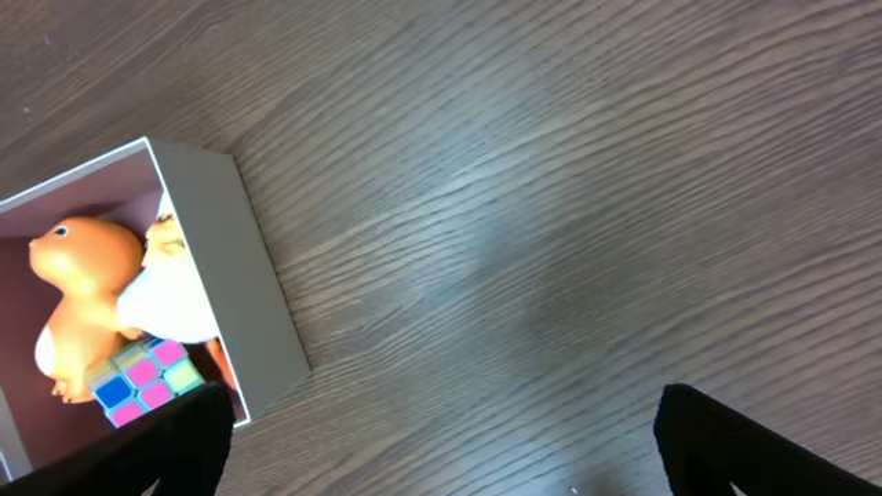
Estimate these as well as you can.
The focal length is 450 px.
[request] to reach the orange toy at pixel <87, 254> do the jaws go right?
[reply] No.
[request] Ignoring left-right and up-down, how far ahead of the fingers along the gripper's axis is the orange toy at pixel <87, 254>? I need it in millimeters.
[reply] I'd say 222 mm.
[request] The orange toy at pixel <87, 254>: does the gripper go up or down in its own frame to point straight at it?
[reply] Shift down.
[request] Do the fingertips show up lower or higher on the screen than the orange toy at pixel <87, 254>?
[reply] The fingertips are lower in the frame.
